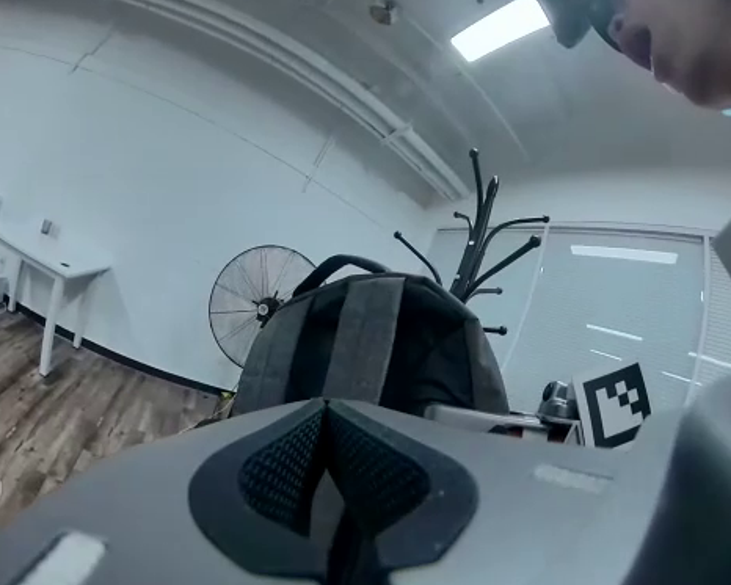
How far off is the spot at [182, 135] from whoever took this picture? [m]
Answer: Around 1.223 m.
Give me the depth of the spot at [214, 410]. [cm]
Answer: Looks like 152.8 cm.
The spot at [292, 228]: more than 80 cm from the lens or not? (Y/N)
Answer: Y
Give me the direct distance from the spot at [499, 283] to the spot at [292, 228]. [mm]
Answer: That's roughly 1670 mm.
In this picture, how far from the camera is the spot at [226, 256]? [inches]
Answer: Maybe 62.6 in.
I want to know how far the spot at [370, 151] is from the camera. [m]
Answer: That's 2.128 m.
